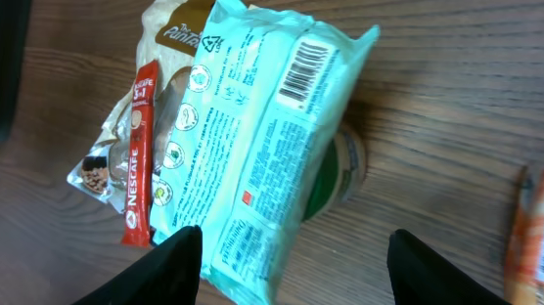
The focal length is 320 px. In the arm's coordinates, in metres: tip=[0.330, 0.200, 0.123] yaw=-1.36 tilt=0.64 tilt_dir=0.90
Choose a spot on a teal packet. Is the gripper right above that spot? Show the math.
Teal packet: pixel (277, 66)
Where the gripper would land: (381, 189)
Offset right in the picture ≈ -0.024 m
Offset up in the picture ≈ 0.061 m
Picture right, in the arm's axes = (cos(yaw), sin(yaw)) = (cos(-1.36), sin(-1.36)) = (0.209, -0.978)
Picture up, in the arm's axes = (-sin(yaw), cos(yaw)) = (0.978, 0.209)
Move = offset right × picture right + offset up × picture up = -0.024 × (0.209, -0.978) + 0.061 × (0.978, 0.209) = (0.055, 0.036) m
Target = tip + move = (0.330, 0.200) + (0.055, 0.036) = (0.385, 0.236) m
Length of the move = √(0.055² + 0.036²) = 0.066 m
Lined up (within 0.02 m)? 0.066 ≥ 0.02, so no
